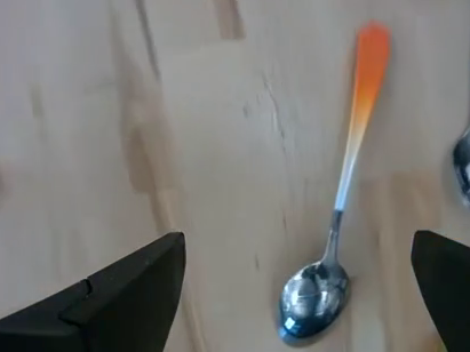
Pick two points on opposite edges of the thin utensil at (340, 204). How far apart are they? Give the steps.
Actual size ≈ 16.1 cm
Edges: (300, 342), (389, 41)
Size in the image = √((389 - 300)² + (342 - 41)²) = 314 px
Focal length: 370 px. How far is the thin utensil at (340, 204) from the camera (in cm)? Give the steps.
Distance = focal length × actual size / size in the image = 370 × 16.1 / 314 = 19.0 cm
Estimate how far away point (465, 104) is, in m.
0.197
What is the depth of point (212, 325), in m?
0.188
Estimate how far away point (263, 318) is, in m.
0.191
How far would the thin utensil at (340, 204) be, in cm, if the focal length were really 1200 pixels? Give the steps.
Distance = focal length × actual size / size in the image = 1200 × 16.1 / 314 = 61.5 cm
